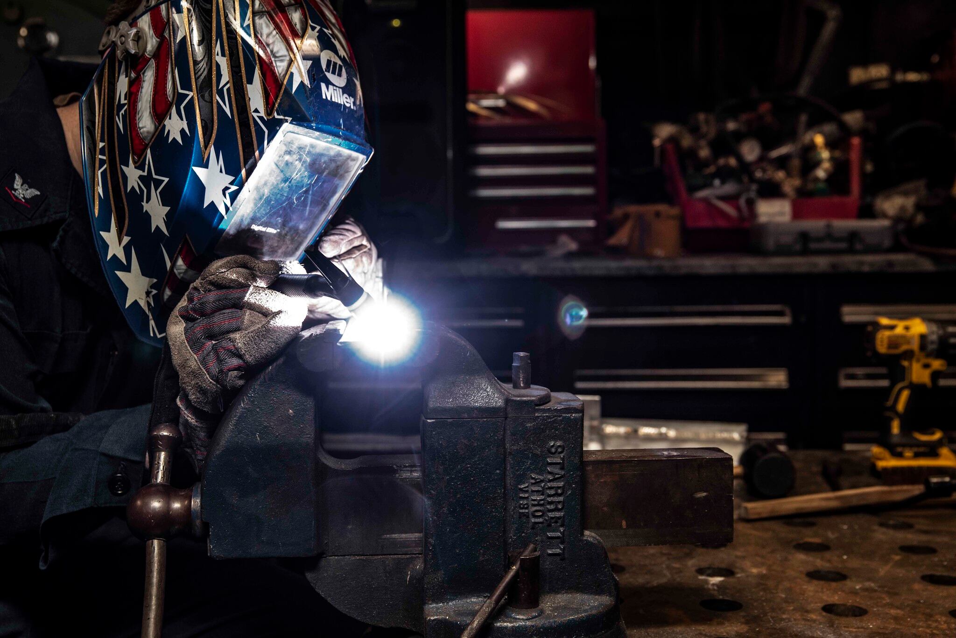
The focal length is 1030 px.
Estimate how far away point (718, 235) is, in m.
2.364
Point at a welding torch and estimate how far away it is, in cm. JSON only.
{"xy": [322, 283], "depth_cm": 97.5}
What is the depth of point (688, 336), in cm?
215.2
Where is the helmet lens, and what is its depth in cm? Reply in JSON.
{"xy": [289, 194], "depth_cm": 105.2}
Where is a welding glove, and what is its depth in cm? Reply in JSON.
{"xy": [226, 340], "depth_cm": 91.7}
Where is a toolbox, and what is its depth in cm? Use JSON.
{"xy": [744, 214], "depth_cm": 232.2}
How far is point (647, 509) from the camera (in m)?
0.928
